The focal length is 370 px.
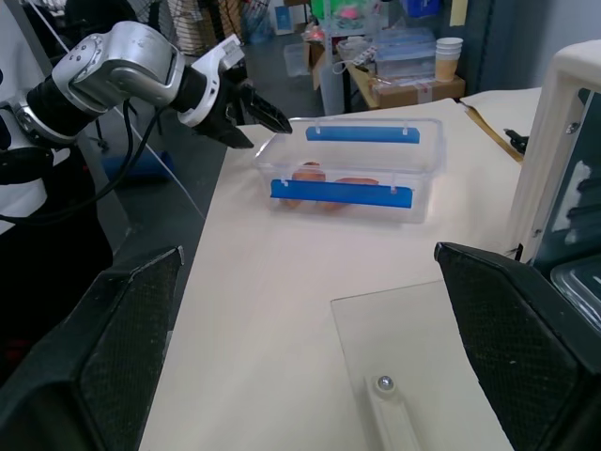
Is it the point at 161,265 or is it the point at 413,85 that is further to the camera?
the point at 413,85

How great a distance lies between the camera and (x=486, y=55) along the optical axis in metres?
0.94

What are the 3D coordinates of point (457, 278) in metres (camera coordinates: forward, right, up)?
(0.090, 0.040, -0.013)

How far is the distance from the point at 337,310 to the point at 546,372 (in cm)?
25.7

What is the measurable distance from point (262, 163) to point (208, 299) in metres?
0.15

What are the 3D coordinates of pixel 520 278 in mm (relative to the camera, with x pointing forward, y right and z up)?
(70, 43, -11)

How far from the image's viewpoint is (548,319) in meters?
0.06

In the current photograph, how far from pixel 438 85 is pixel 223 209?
0.84 metres

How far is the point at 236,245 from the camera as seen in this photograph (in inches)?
15.77

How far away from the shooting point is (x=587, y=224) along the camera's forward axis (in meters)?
0.26

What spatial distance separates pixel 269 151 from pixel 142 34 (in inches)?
6.86

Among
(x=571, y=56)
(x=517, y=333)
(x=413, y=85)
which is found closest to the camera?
(x=517, y=333)

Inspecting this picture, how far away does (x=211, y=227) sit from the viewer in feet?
1.41

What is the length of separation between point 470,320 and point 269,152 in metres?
0.38

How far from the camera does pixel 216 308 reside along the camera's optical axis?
33.3 centimetres

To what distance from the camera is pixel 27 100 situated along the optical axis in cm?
36.6

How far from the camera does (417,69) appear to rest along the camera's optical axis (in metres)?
1.08

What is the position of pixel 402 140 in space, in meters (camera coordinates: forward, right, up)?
(0.464, 0.136, 0.104)

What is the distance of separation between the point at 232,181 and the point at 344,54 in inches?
46.60

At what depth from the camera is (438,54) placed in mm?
1010

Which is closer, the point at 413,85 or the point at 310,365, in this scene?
the point at 310,365

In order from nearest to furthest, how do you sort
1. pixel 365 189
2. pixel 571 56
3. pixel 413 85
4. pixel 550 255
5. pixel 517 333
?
1. pixel 517 333
2. pixel 571 56
3. pixel 550 255
4. pixel 365 189
5. pixel 413 85
